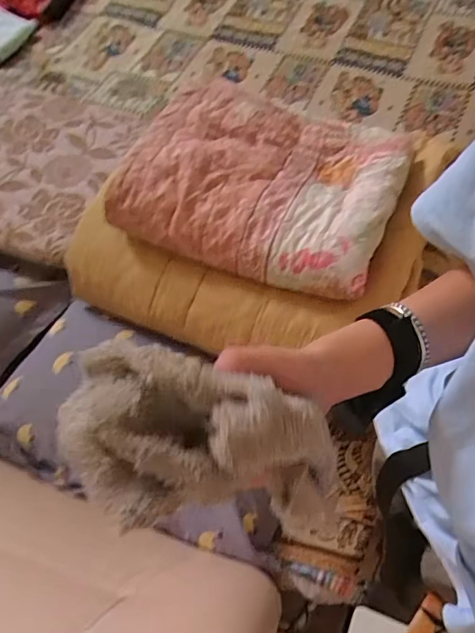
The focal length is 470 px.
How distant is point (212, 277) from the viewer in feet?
2.84

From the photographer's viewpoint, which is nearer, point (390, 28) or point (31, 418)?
point (31, 418)

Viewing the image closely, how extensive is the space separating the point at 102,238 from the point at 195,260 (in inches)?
8.18

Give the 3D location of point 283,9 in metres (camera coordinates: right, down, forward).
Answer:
(0.173, -1.126, 1.711)

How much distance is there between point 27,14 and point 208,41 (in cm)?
66.7

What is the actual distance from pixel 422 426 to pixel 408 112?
3.780ft

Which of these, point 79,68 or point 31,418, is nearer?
point 31,418

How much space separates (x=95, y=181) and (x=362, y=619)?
108.7 cm

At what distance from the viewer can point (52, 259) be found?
1.15 m

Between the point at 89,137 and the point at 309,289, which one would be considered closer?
the point at 309,289

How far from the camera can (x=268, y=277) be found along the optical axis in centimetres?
85.7

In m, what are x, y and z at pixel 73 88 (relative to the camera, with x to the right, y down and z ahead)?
(-0.548, -0.768, 1.649)

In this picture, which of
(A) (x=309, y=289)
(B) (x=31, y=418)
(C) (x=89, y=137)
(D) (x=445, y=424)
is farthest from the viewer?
(C) (x=89, y=137)

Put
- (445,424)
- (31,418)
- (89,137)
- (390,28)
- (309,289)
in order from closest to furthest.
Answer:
(445,424) < (309,289) < (31,418) < (89,137) < (390,28)

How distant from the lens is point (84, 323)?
101.8cm

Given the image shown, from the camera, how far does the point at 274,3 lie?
172.8cm

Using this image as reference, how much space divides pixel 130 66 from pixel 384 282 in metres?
1.28

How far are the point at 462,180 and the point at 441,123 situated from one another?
1136 mm

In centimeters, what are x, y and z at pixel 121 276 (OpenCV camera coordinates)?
(-23.0, -8.0, 97.3)

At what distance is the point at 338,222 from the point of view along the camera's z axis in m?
0.82

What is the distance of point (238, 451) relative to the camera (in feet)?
0.72

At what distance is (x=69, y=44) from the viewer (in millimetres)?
1700

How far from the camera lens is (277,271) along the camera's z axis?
83.4 centimetres
